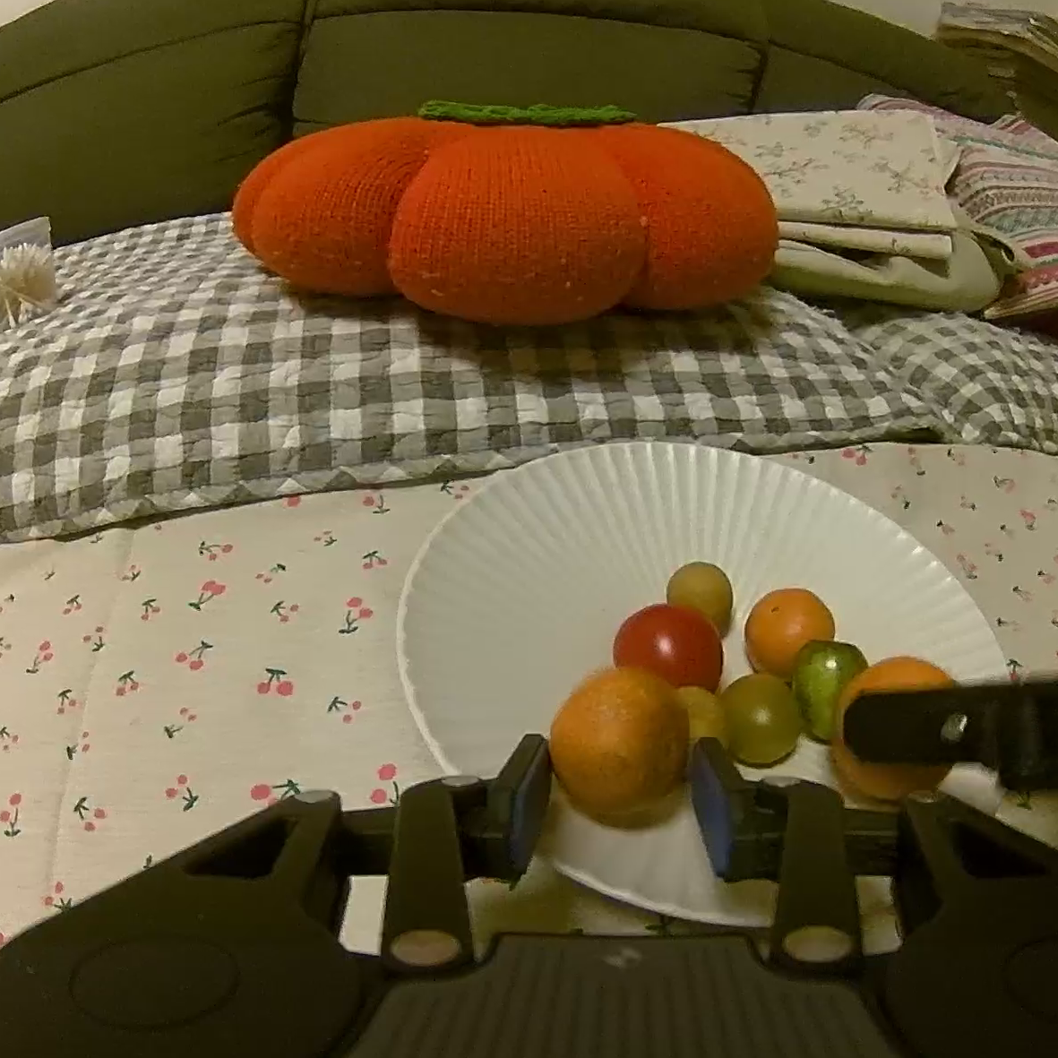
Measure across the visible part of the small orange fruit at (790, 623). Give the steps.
Real span ≈ 3.4 cm
Edge pixels: (750, 661), (818, 598)
Span in the image = √((818 - 750)² + (661 - 598)²) = 93 px
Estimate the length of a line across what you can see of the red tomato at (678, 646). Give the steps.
Real span ≈ 3.6 cm
Edge pixels: (620, 627), (722, 661)
Span in the image = √((722 - 620)² + (661 - 627)²) = 108 px
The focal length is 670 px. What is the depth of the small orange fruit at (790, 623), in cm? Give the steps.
Depth = focal length × real span / span in the image = 670 × 3.4 / 93 = 24.5 cm
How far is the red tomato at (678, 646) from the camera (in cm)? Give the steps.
Depth = focal length × real span / span in the image = 670 × 3.6 / 108 = 22.3 cm
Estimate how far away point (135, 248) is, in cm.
46.4
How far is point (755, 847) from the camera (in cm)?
10.2
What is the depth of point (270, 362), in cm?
28.7
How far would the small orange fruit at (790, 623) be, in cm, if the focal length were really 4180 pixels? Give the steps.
Depth = focal length × real span / span in the image = 4180 × 3.4 / 93 = 152.8 cm
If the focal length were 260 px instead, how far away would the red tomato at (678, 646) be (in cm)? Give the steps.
Depth = focal length × real span / span in the image = 260 × 3.6 / 108 = 8.7 cm
